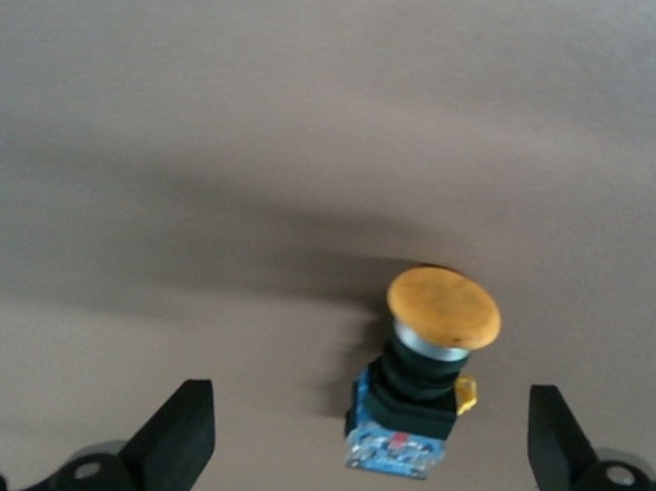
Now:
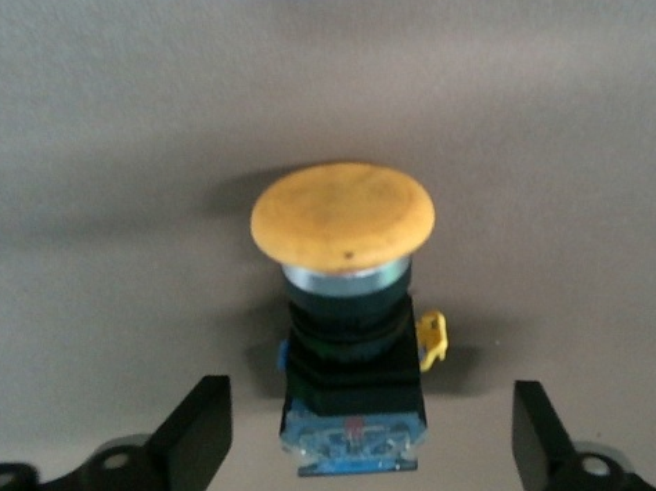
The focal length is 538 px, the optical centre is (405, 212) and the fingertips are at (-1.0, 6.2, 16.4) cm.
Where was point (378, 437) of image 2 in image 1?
[411, 451]
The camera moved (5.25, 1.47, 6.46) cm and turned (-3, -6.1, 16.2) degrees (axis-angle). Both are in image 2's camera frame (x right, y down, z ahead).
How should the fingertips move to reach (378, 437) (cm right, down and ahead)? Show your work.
Same point in image 1: (411, 451)
Lens distortion: small
With the camera's turn undone = (411, 451) rotated by (3, 6.1, -16.2) degrees = (529, 402)
Shift in x = 529 - 378 = 151 px
Pixels from centre = 529 - 405 = 124 px
Depth = (focal length * move right - pixels from centre * move ahead) / shift = (538 * 5.25 - 124 * 6.46) / 151 = (2824.5 - 801.04) / 151 = 2023.46 / 151 = 13.4 cm
Right of the camera = (x - centre x) * depth / focal length = (378 - 405) * 13.4 / 538 = -0.7 cm
Down from the camera = (y - centre y) * depth / focal length = (437 - 212) * 13.4 / 538 = 5.6 cm
From the fingertips = (right, down, depth) - fingertips = (-0.7, 5.6, 13.4) - (-1.0, 6.2, 16.4) = (0.3, -0.6, -3.0) cm
Between the fingers? maybe
